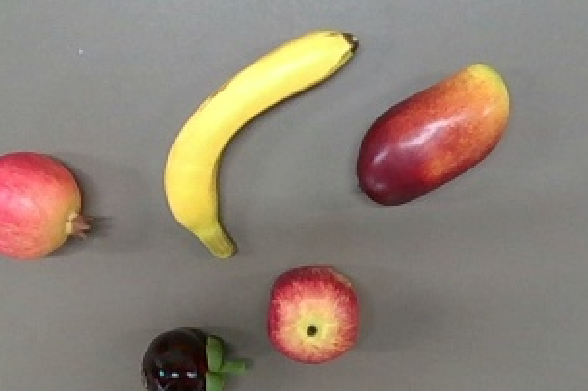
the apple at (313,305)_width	2.6 inches.
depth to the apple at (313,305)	20.8 inches.
